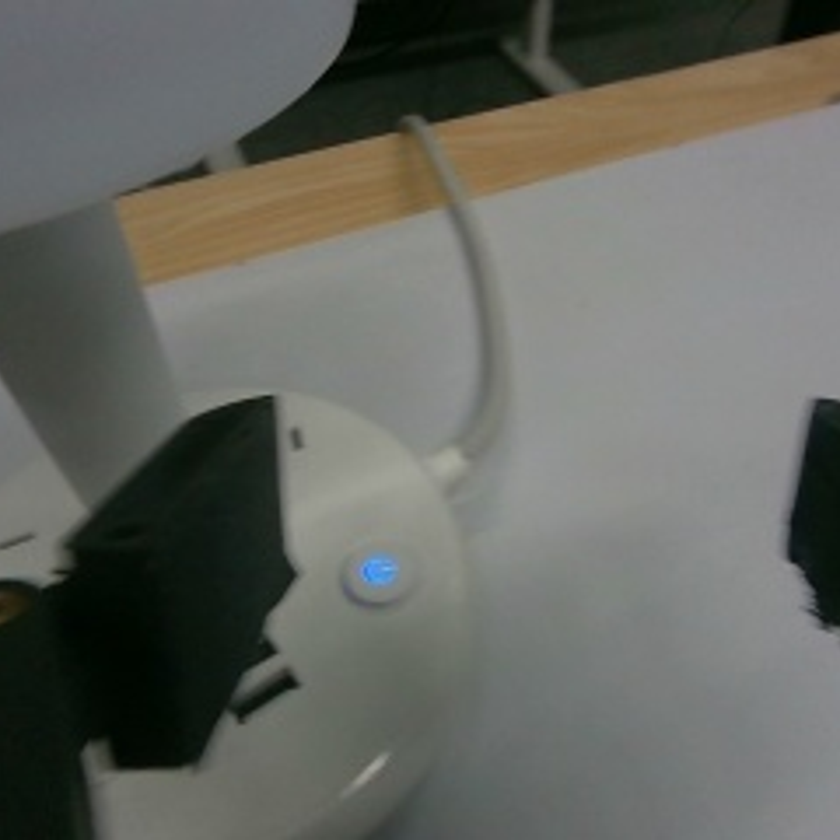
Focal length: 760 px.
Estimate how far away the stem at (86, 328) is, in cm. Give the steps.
True size ≈ 2.2 cm
Edges: (5, 381), (141, 294)
Size in the image = √((141 - 5)² + (381 - 294)²) = 161 px
Depth = focal length · true size / size in the image = 760 · 2.2 / 161 = 10.4 cm
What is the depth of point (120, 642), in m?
0.067
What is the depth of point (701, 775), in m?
0.167
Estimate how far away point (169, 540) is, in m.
0.068
